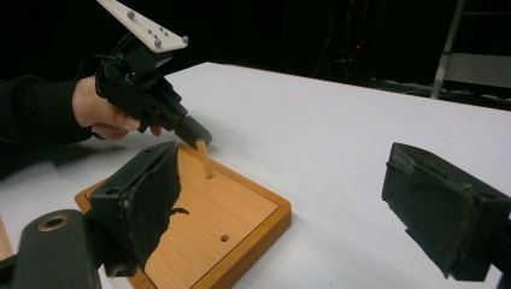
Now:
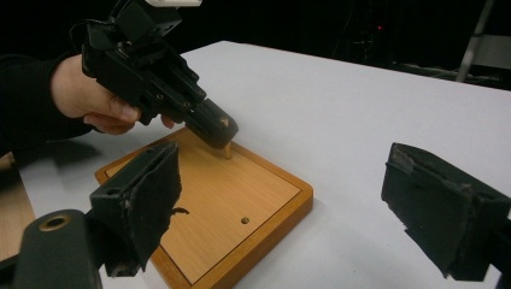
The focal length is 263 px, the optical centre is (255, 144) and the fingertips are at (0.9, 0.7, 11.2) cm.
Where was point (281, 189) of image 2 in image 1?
[260, 206]
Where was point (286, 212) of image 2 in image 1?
[264, 228]
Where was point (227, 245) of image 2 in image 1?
[206, 264]
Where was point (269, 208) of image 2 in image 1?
[248, 225]
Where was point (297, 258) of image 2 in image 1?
[276, 274]
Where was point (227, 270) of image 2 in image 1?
[206, 288]
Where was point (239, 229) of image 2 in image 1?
[218, 247]
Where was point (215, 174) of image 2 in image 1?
[195, 192]
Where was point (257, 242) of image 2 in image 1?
[236, 259]
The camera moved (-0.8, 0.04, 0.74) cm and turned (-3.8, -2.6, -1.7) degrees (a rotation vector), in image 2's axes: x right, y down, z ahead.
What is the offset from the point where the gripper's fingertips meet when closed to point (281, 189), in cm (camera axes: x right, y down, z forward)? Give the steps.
Match in image 1: (260, 206)
Lens distortion: small
Without the rotation = (260, 206) rotated by (3.8, 2.6, 1.7) degrees = (270, 188)
Parallax in x = 270 − 281 = -11 px
Pixels from centre = 270 − 255 = 15 px
Depth = (focal length × move right − pixels from centre × move ahead) ÷ parallax = (263 × (-0.8) − 15 × 0.74) ÷ (-11) = (-210.4 − 11.1) ÷ (-11) = -221.5 ÷ (-11) = 20.1 cm
Right of the camera = (x − centre x) × depth ÷ focal length = (281 − 255) × 20.1 ÷ 263 = 2.0 cm
Down from the camera = (y − centre y) × depth ÷ focal length = (189 − 144) × 20.1 ÷ 263 = 3.4 cm
Offset = (right, down, depth) − fingertips = (2.0, 3.4, 20.1) − (0.9, 0.7, 11.2) = (1.1, 2.7, 8.9) cm
Between the fingers? no
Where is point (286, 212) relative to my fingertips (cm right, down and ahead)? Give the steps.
Match in image 1: (264, 228)
Lens distortion: small, but the shift is too small to rely on once the turn is undone
Depth by eye ≈ 18.8 cm
Right of the camera = (x − centre x) × depth ÷ focal length = (286 − 255) × 18.8 ÷ 263 = 2.2 cm
Down from the camera = (y − centre y) × depth ÷ focal length = (212 − 144) × 18.8 ÷ 263 = 4.9 cm
Offset = (right, down, depth) − fingertips = (2.2, 4.9, 18.8) − (0.9, 0.7, 11.2) = (1.3, 4.2, 7.6) cm
Between the fingers? no
